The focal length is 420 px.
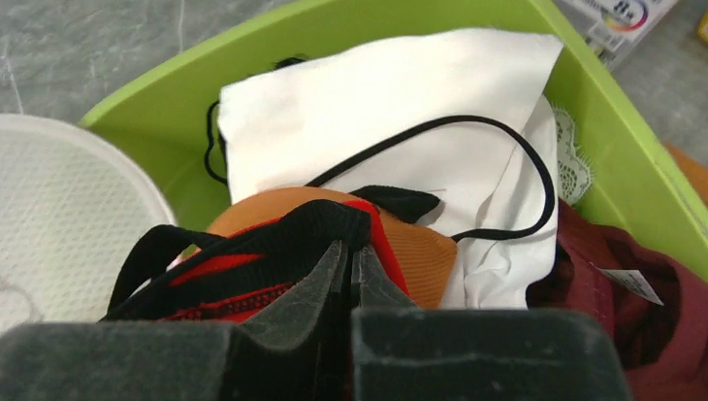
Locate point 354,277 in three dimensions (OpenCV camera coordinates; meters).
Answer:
(0.000, 0.020, 0.109)

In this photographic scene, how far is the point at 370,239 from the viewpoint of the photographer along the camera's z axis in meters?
0.141

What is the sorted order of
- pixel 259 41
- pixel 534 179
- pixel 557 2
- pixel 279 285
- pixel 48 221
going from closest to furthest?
1. pixel 279 285
2. pixel 534 179
3. pixel 48 221
4. pixel 259 41
5. pixel 557 2

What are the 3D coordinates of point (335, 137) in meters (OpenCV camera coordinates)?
(-0.009, -0.029, 0.195)

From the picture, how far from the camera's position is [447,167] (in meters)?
0.187

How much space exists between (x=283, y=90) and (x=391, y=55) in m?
0.055

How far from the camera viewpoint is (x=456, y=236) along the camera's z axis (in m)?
0.176

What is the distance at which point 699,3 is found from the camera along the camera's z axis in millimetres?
264

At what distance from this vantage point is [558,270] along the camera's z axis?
0.166 metres

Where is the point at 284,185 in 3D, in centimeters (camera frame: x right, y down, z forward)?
(-3.1, -0.6, 18.9)

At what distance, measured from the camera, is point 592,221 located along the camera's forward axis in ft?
0.717

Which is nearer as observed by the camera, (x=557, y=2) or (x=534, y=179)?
(x=534, y=179)

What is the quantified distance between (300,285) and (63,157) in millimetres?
174

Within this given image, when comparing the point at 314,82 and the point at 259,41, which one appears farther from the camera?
the point at 259,41

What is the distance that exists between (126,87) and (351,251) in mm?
169

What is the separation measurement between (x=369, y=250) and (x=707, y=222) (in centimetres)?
13.6

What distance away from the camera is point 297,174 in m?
0.190

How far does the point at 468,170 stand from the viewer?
0.612 feet

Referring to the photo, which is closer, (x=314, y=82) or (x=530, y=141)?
(x=530, y=141)

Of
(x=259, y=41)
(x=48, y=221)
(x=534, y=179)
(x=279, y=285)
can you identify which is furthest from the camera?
(x=259, y=41)

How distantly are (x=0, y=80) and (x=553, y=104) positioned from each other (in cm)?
41.6

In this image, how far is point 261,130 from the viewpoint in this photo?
202 millimetres

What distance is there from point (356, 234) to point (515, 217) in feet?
0.262
